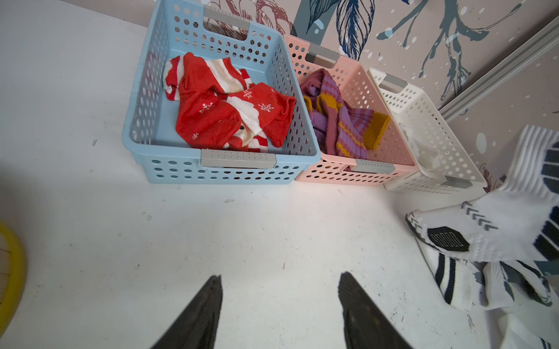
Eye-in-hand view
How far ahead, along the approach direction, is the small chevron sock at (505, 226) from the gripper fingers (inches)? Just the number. 5.1
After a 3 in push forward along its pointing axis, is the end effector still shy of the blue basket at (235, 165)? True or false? True
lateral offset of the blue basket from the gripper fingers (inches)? left: 1.8
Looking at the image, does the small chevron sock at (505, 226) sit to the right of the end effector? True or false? True
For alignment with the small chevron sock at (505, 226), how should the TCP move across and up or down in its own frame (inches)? right: 11.4, down: 3.3
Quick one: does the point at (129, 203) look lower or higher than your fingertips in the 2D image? Higher
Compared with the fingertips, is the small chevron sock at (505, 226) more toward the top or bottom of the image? Top
